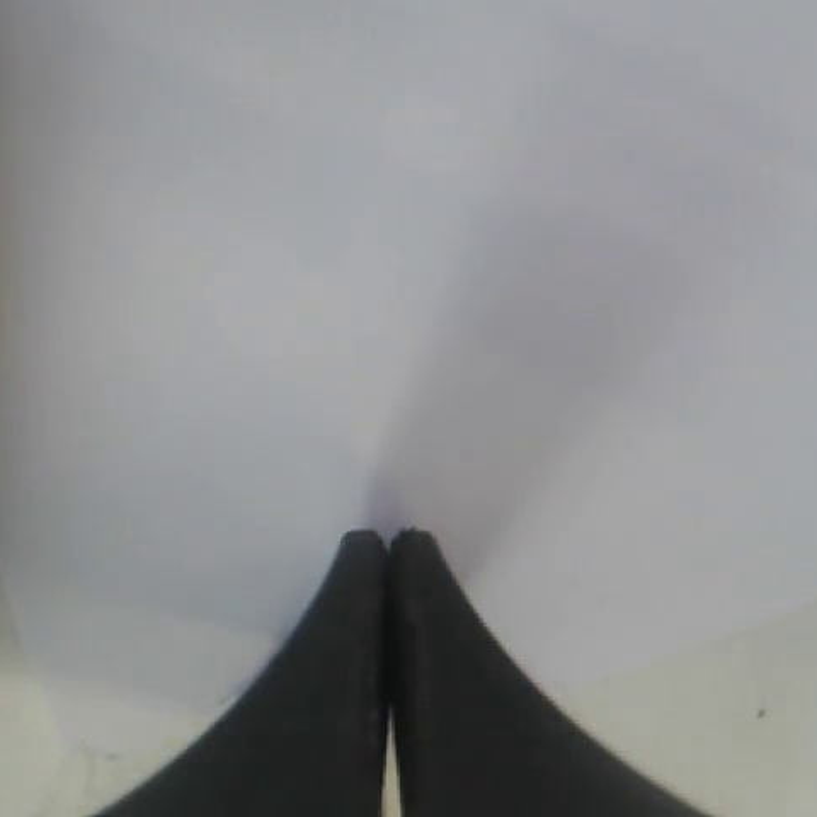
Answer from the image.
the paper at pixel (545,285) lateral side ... Right
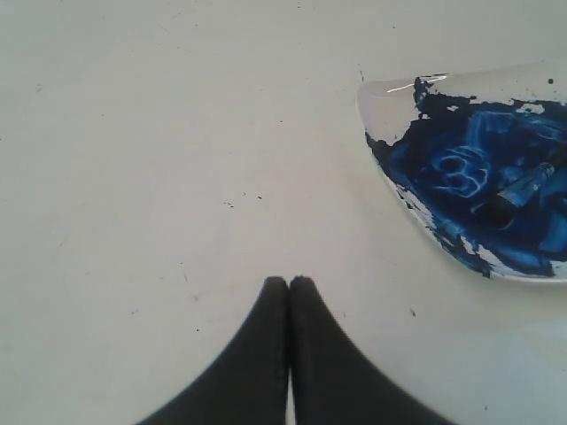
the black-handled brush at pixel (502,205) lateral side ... Right
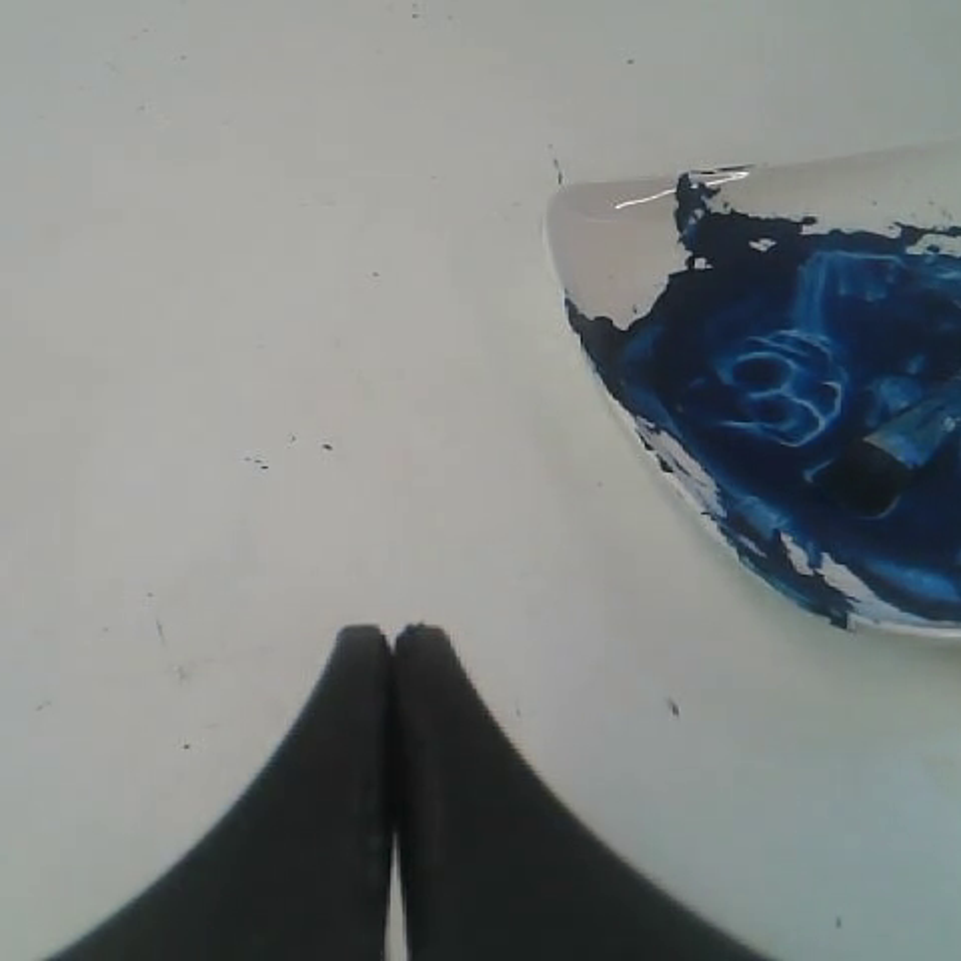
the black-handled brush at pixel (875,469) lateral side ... Right
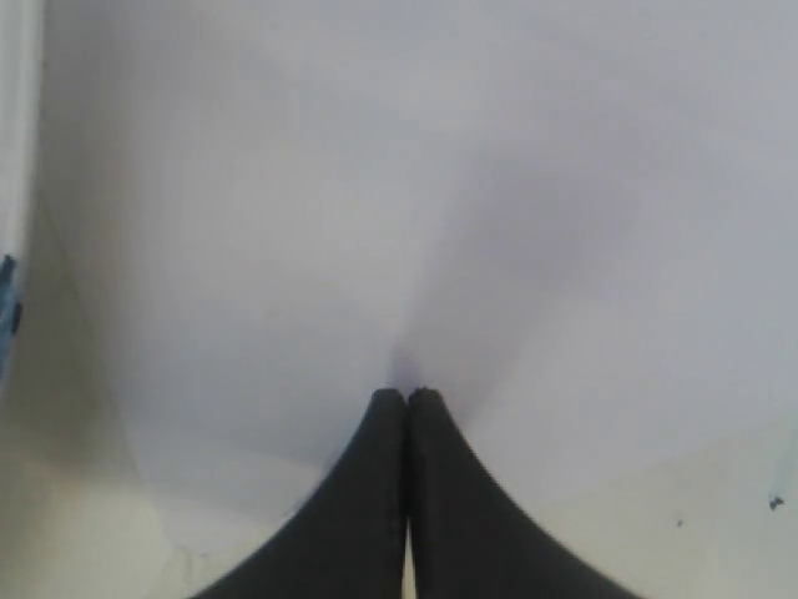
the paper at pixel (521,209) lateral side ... Right
